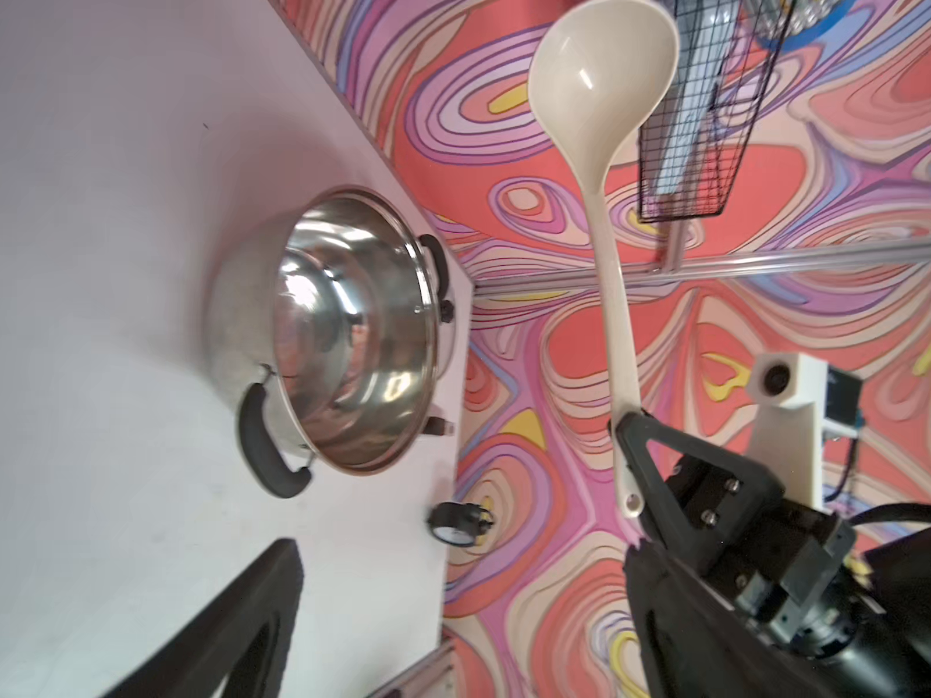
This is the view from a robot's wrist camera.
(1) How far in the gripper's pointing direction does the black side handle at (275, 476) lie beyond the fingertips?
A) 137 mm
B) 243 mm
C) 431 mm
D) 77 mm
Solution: A) 137 mm
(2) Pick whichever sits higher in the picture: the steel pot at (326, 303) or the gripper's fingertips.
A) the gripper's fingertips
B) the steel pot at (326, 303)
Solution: B) the steel pot at (326, 303)
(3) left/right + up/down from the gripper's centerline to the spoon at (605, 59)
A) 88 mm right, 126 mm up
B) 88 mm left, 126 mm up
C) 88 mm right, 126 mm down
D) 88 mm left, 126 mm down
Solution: A) 88 mm right, 126 mm up
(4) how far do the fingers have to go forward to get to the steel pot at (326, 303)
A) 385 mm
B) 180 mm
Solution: A) 385 mm
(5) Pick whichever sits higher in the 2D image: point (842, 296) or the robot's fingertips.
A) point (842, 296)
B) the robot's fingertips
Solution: A) point (842, 296)
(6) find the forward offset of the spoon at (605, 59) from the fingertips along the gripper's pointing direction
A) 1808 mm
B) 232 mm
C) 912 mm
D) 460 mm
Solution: B) 232 mm
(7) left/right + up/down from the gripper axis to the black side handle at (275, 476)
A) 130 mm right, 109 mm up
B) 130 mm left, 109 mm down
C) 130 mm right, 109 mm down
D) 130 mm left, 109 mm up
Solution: B) 130 mm left, 109 mm down
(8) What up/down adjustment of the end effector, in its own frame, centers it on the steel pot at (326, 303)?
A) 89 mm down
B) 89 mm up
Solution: A) 89 mm down
